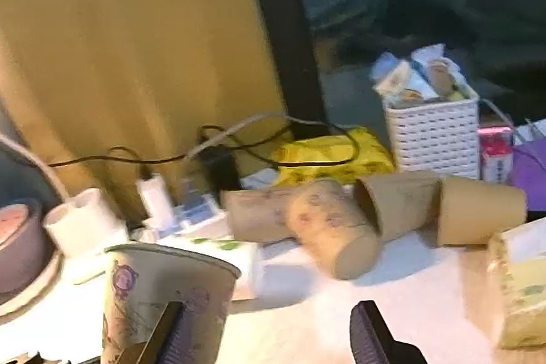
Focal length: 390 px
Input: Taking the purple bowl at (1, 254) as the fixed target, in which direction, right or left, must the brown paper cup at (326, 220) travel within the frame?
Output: left
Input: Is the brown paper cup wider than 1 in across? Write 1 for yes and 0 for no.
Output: 1
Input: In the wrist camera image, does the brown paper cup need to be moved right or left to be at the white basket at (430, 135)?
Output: right
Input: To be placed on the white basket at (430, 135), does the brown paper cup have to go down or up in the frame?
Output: up
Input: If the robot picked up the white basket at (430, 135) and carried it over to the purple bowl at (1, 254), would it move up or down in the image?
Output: down
